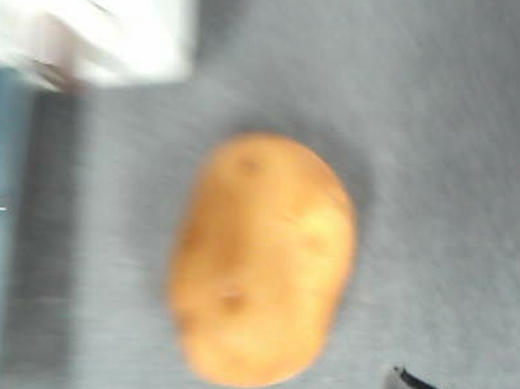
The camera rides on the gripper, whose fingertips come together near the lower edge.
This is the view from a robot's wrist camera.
The left/right gap between the gripper fingers and the potato at pixel 260,261 measures 2.3 cm to the right.
The potato at pixel 260,261 lies ahead of the gripper tips, along the gripper axis, by 6.8 cm.
